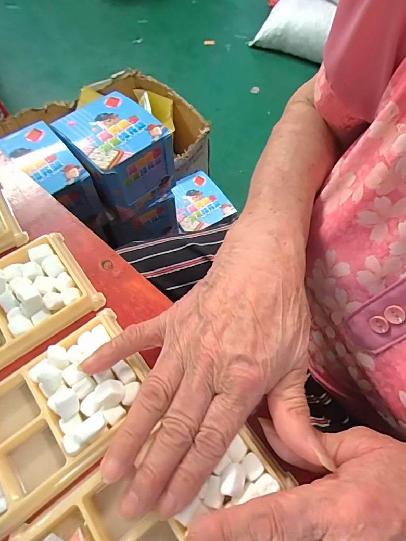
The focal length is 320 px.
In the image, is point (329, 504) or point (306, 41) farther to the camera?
point (306, 41)

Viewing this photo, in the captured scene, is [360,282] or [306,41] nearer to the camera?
[360,282]

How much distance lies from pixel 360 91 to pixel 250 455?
10.08 inches

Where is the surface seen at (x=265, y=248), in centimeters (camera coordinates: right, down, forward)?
(3.9, -1.4, 20.2)

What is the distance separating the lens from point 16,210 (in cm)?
27.4

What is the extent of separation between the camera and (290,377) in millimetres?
182

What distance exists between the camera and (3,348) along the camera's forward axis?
21.3 cm

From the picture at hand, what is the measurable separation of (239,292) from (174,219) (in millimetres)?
561

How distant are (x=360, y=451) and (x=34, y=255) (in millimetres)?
247

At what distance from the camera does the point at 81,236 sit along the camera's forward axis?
0.880 ft

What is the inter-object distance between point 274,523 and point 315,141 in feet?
0.871

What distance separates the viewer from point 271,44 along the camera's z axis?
1.532 meters

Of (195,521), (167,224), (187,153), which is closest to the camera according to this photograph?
(195,521)

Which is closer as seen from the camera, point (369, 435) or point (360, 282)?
point (369, 435)

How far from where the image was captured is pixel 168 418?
173 millimetres

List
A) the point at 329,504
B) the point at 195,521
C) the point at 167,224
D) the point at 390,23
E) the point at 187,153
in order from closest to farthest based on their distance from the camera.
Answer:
the point at 329,504 < the point at 195,521 < the point at 390,23 < the point at 167,224 < the point at 187,153

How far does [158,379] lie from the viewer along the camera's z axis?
179mm

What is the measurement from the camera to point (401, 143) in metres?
0.180

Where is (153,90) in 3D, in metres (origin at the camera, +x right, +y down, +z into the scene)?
(-0.152, -0.556, 0.998)

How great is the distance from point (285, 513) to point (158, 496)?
63 millimetres

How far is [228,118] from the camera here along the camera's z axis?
1360 mm

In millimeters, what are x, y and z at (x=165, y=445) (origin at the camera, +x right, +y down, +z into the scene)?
(-19, 91, 169)

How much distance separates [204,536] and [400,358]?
0.542ft
